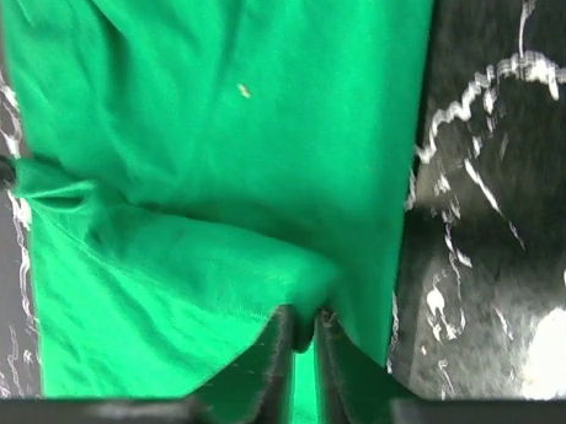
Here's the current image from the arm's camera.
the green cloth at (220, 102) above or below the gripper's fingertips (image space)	above
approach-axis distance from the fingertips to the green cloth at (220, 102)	7.7 centimeters
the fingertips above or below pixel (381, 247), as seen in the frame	below
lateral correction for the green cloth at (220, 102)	left
